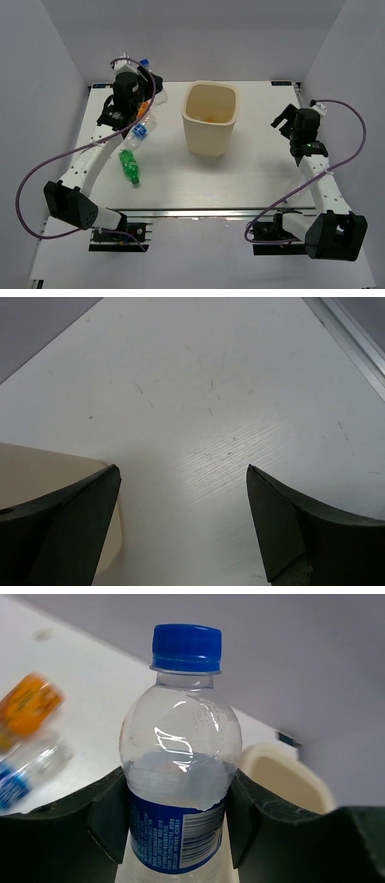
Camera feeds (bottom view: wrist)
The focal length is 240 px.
the orange bottle at (x=27, y=705) L-R distance from jaws:
Left by 22.7 cm
